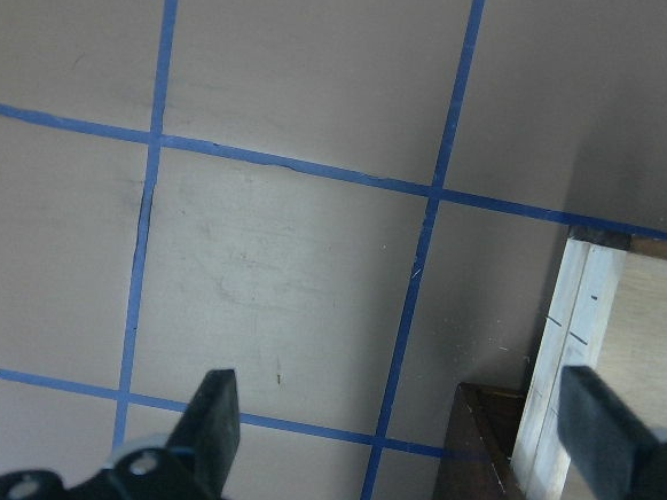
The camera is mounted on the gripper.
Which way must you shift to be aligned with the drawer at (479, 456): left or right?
Right
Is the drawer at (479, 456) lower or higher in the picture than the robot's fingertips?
Lower
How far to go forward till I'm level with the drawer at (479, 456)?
20.7 centimeters
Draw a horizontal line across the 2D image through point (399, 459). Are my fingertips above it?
Yes
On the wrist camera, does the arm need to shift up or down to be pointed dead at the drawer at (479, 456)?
Down
